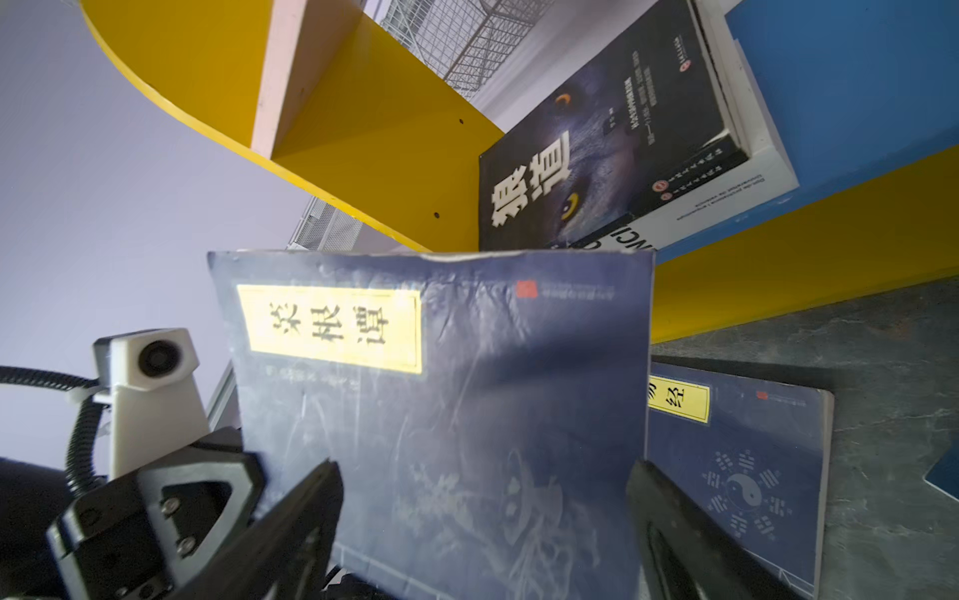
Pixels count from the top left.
Distance from the fingertips to the black wolf-cover book near [627, 138]: 22 centimeters.
